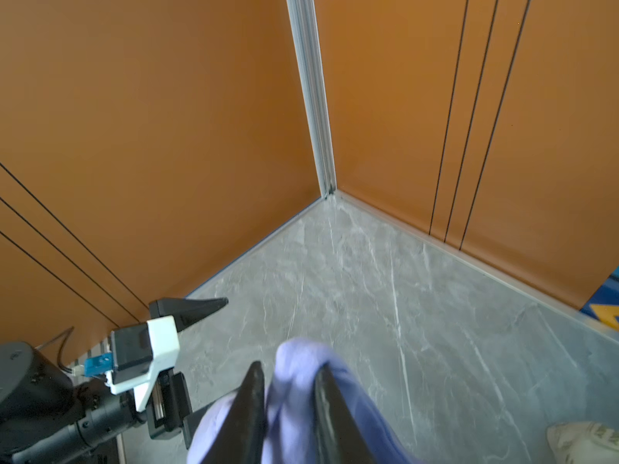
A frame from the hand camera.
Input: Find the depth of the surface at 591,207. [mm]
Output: about 412 millimetres
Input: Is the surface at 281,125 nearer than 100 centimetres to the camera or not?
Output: yep
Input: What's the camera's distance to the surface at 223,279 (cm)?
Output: about 66.8 centimetres
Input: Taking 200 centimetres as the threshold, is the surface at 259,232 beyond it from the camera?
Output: nope
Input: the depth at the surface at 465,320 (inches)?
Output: about 19.7 inches
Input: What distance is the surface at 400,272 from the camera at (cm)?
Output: about 59.2 centimetres
